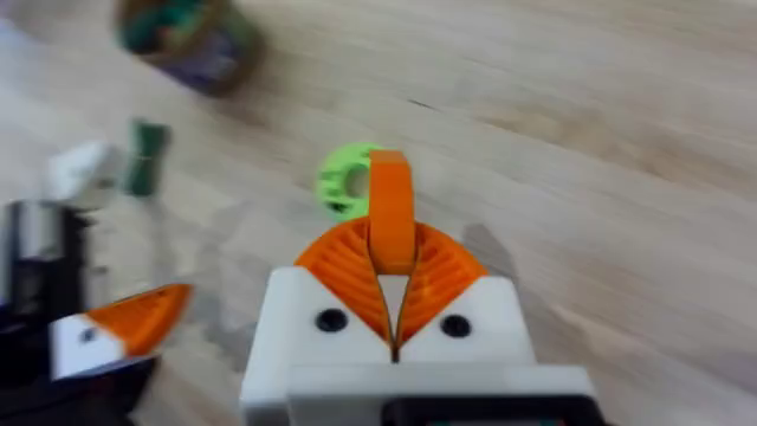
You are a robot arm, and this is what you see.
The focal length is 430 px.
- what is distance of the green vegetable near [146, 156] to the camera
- 0.572 m
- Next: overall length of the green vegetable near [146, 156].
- 0.102 m
